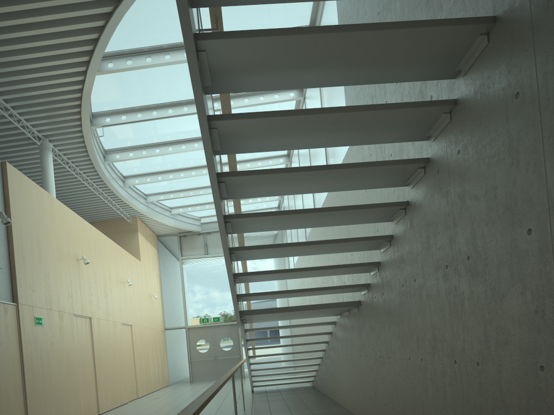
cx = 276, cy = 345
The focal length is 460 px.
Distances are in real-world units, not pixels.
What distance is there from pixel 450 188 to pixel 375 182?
2.52ft

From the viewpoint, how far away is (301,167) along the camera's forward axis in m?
3.24

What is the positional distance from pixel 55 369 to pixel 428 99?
6822 mm

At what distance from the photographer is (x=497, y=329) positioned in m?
2.56

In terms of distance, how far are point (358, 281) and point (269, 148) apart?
2851mm

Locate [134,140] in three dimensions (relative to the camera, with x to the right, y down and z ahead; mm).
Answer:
(-3161, -4533, 10192)

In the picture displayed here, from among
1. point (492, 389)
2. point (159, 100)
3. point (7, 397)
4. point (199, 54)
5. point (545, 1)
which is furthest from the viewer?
point (159, 100)

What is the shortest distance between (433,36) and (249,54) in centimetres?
96

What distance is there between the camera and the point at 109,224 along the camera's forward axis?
565 inches

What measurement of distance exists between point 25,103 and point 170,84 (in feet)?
7.98

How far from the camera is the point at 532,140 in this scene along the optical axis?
6.92 ft

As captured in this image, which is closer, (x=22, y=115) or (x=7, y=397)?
(x=7, y=397)

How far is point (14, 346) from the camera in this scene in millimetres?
6458

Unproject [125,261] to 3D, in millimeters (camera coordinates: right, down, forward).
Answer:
(-4142, -2286, 12544)

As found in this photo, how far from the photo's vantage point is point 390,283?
4.43m

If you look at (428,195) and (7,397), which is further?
(7,397)

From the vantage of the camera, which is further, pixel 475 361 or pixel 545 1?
pixel 475 361

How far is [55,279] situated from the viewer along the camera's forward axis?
26.1 ft

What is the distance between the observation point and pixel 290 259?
1507cm

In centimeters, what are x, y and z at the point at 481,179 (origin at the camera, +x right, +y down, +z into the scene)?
(115, -93, 259)

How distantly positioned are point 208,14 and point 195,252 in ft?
36.5

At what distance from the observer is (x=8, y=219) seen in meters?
6.15

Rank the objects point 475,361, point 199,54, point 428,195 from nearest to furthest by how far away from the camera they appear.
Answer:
point 199,54, point 475,361, point 428,195
